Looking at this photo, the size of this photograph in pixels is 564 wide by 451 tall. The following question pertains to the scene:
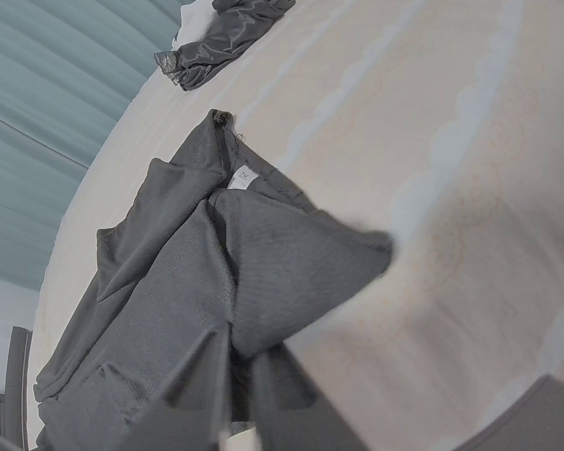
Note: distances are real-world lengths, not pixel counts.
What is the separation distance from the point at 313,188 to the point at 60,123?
1.81 meters

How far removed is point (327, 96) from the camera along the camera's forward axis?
0.13 m

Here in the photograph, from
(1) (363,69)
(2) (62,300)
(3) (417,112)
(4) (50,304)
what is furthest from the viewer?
(4) (50,304)

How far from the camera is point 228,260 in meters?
0.12

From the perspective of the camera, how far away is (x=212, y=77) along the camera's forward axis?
0.883ft

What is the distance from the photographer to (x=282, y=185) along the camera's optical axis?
0.12 meters

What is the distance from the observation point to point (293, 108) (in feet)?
0.48

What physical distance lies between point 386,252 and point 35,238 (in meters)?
2.40

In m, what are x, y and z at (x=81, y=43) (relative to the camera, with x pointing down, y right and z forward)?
(-1.148, -1.183, 0.736)

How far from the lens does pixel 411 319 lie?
0.07 m

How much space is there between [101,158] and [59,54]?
38.37 inches

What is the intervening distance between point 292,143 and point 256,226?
60 millimetres

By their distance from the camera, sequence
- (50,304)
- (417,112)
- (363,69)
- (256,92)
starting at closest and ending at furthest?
(417,112)
(363,69)
(256,92)
(50,304)

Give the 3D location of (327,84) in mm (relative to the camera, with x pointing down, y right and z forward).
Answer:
(-95, 35, 137)

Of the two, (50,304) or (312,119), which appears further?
(50,304)

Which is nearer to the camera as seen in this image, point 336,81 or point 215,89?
point 336,81

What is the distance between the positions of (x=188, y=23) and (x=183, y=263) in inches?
15.48

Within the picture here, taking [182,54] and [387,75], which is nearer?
[387,75]

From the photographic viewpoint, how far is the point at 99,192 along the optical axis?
425 mm

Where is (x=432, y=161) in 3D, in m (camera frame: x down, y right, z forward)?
(-0.025, 0.065, 0.085)

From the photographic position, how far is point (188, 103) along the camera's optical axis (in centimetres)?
27.7

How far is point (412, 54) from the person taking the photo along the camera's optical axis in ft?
0.35

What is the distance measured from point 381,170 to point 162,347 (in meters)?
0.16
